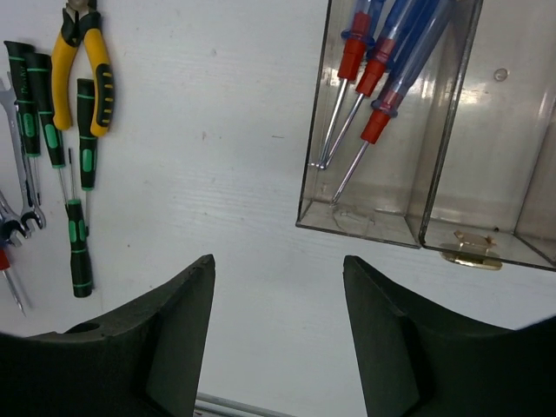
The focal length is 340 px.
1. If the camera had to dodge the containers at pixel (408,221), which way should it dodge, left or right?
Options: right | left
left
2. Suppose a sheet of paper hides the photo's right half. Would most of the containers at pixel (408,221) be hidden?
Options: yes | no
yes
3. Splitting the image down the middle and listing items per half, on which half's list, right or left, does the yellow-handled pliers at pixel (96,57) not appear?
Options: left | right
right
